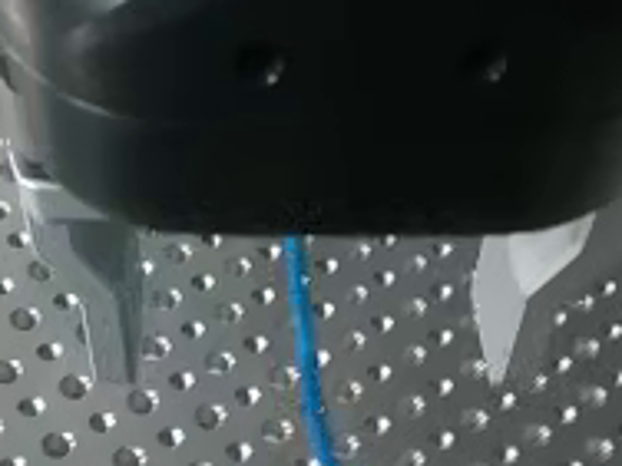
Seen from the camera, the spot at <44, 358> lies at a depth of 11.4 inches.
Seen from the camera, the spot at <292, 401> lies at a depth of 11.7 inches.
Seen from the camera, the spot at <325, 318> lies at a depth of 12.7 inches.
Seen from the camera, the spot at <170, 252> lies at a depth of 12.9 inches.
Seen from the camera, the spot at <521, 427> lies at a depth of 12.3 inches.
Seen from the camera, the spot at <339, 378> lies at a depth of 12.1 inches.
